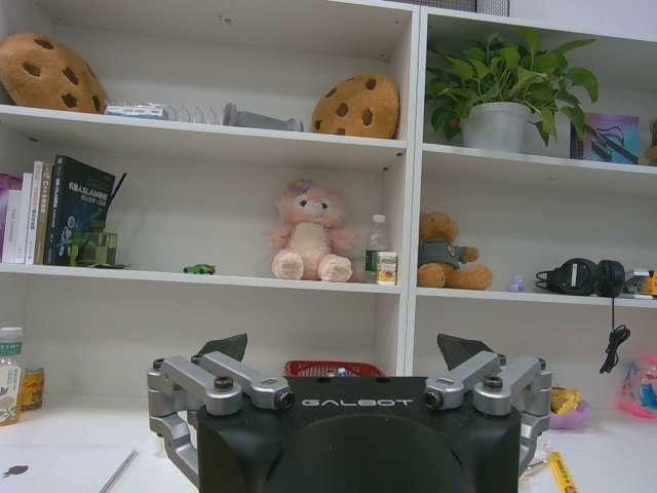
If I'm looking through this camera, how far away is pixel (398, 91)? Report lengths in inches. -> 41.3 inches.
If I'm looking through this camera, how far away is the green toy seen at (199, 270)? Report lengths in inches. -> 38.1 inches.
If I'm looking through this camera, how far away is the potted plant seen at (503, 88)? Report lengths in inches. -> 39.6 inches.
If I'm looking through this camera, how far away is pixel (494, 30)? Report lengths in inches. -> 40.1 inches.
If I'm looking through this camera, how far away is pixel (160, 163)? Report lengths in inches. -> 44.6 inches.
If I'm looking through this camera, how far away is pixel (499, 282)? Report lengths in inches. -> 47.8 inches.
